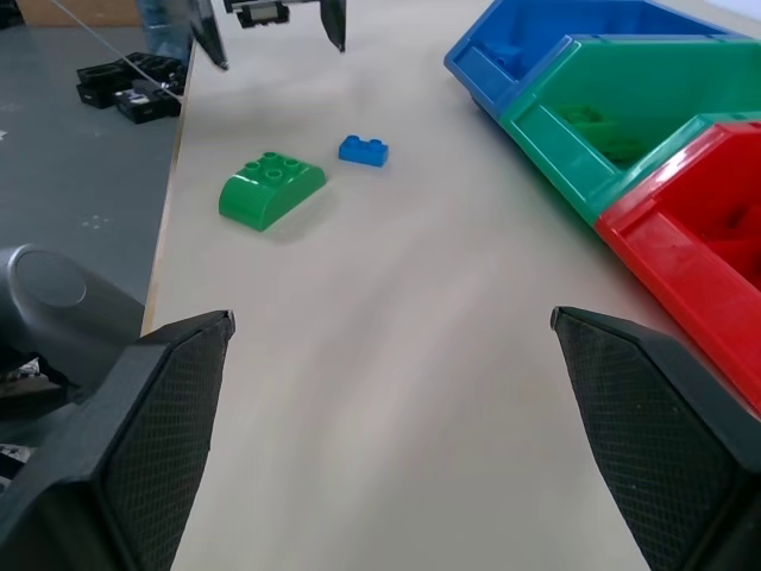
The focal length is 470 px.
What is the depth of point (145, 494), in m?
0.062
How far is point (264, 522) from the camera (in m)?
0.145
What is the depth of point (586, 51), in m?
0.286
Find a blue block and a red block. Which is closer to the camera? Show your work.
Blue block: at (371, 151), depth ≈ 30.7 cm
Red block: at (685, 231), depth ≈ 20.0 cm
Depths: 20.0 < 30.7
Answer: red block
